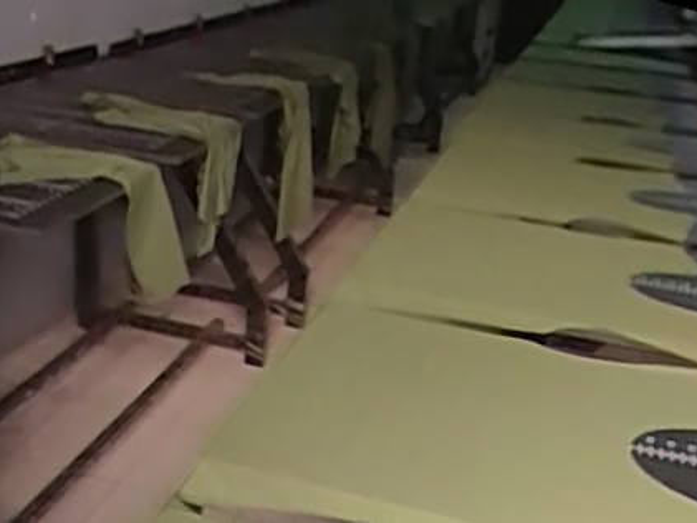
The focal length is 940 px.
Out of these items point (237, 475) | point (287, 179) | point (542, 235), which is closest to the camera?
point (237, 475)

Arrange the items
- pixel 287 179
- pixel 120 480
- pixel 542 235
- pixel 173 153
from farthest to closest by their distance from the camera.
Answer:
pixel 287 179 → pixel 120 480 → pixel 173 153 → pixel 542 235

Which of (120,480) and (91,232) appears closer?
(120,480)

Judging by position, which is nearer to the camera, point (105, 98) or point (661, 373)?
point (661, 373)

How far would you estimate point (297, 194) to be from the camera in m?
2.454

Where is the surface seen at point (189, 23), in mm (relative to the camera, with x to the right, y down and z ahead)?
(-485, -725, 2851)

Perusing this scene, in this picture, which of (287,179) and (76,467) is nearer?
(76,467)

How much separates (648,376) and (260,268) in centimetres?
184.9

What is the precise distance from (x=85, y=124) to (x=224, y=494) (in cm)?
123.8

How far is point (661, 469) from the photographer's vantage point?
2.922ft

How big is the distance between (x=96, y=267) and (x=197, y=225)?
0.867 metres

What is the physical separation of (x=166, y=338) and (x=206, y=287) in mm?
261

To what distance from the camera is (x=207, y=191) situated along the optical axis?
1.834 meters

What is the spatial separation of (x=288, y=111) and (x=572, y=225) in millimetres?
861

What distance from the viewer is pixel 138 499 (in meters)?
1.975

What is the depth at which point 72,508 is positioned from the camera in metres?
1.952

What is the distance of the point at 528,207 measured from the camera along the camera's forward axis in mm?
1550

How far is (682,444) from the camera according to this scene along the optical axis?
0.948m

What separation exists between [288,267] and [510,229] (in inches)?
47.12

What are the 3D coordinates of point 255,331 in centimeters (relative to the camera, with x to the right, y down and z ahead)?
(-25.0, 19.0, 252.7)

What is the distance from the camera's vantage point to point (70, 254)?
107.07 inches

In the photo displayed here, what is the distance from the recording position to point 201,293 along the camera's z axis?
287.9 centimetres

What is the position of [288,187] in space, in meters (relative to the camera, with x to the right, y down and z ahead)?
(-0.152, -0.188, 2.395)
